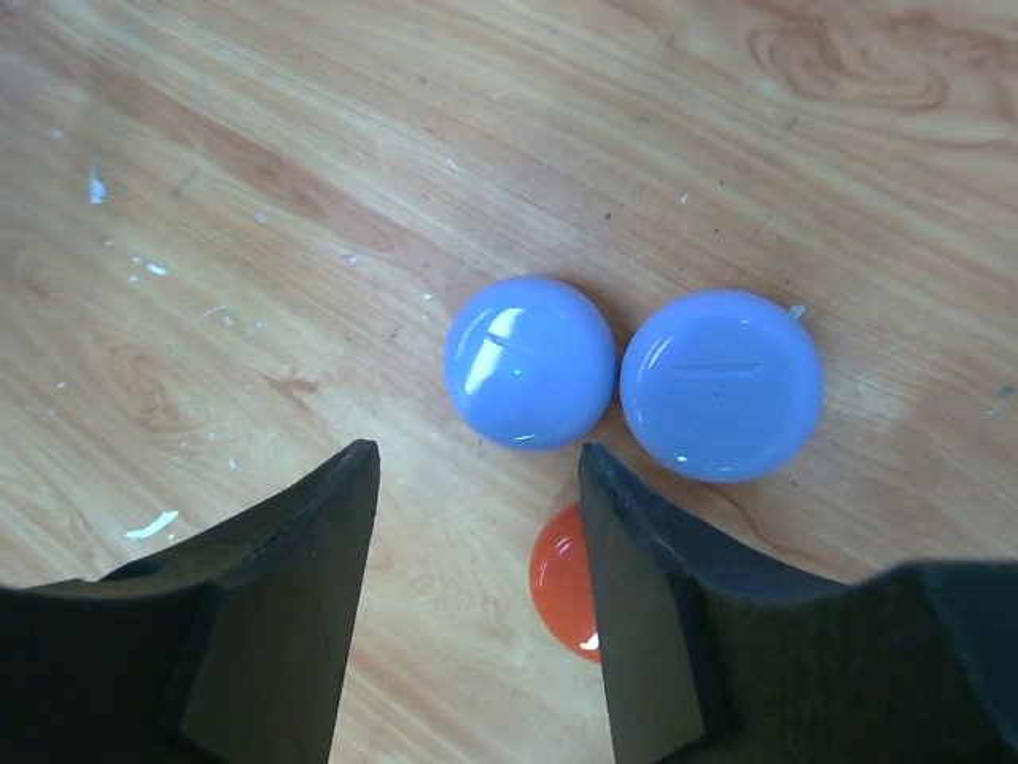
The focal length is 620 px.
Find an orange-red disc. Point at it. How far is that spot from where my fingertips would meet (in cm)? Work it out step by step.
Where the fingertips would meet: at (477, 459), depth ≈ 14.9 cm
Orange-red disc: at (560, 569), depth ≈ 17.5 cm
Ahead = object depth − fingertip depth = 17.5 − 14.9 = 2.6 cm
Right of the fingertips ≈ 2.2 cm
Down from the fingertips ≈ 3.4 cm
Straight-line distance = √(ahead² + right² + down²) = √(2.6² + 2.2² + 3.4²) = 4.8 cm
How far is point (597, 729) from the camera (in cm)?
19.9
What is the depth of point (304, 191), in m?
0.206
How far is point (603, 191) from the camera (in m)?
0.172
